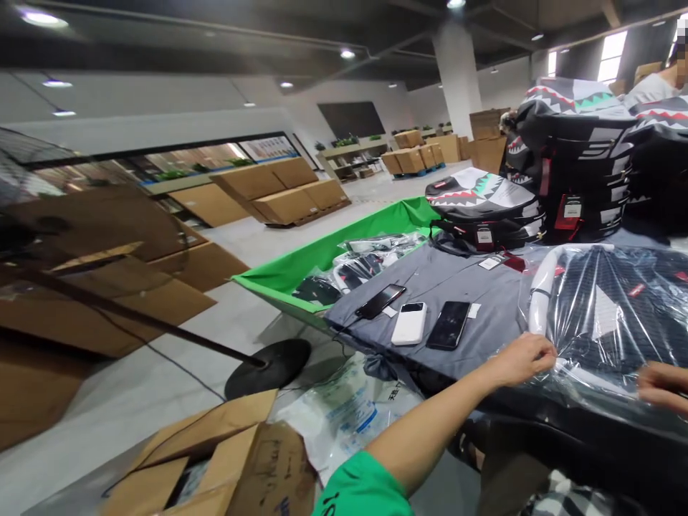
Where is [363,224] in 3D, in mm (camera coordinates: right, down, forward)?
(172, -428, 2401)

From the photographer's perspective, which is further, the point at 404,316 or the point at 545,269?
the point at 404,316

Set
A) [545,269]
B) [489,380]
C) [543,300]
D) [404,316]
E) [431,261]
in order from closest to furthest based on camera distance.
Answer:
[489,380] < [543,300] < [545,269] < [404,316] < [431,261]

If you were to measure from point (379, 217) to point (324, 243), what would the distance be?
2.175ft

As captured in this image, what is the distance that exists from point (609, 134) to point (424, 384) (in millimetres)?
1039

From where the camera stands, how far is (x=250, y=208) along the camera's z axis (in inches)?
235.65

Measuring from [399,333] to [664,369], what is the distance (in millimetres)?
505

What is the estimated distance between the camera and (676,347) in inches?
6.05

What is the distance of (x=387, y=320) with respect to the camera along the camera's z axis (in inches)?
25.81

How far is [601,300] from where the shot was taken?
0.975ft

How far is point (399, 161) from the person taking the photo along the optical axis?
19.280 feet

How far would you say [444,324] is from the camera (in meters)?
0.523

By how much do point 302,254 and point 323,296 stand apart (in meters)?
0.597

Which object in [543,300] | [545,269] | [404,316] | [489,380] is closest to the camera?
[489,380]

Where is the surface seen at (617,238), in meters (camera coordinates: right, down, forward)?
(0.878, -0.094, 0.458)

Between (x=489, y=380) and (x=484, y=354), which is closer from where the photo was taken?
(x=489, y=380)

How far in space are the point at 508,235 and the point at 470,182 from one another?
433 mm

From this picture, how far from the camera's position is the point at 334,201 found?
515.7 centimetres

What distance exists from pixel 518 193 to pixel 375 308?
2.466ft

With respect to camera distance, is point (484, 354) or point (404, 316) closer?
point (484, 354)

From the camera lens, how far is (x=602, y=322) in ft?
0.847

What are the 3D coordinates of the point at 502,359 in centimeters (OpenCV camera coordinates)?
(20.5, 19.5, 26.0)

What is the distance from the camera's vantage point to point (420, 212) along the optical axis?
2.530 meters
